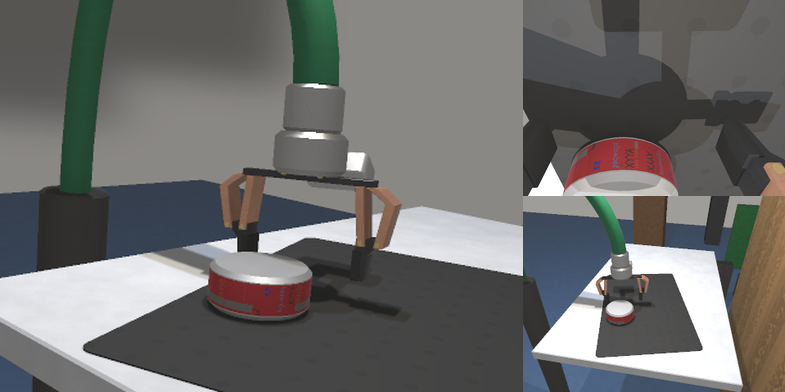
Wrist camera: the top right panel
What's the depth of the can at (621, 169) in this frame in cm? approximately 10 cm
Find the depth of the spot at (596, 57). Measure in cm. approximately 9 cm
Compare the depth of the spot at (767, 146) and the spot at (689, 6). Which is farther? the spot at (767, 146)
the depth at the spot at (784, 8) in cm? approximately 9 cm
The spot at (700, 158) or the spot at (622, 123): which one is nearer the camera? the spot at (622, 123)
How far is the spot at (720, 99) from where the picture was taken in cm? approximately 12 cm
